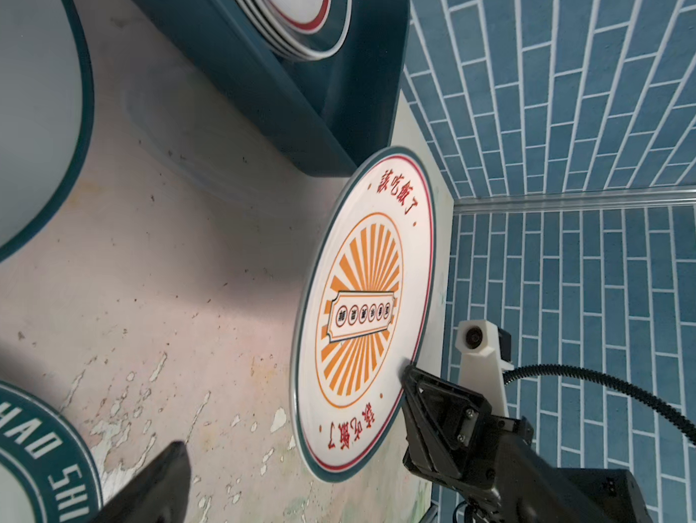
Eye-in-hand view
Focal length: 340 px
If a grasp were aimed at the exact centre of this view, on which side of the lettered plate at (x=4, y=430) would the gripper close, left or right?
right
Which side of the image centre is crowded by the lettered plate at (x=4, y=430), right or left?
left
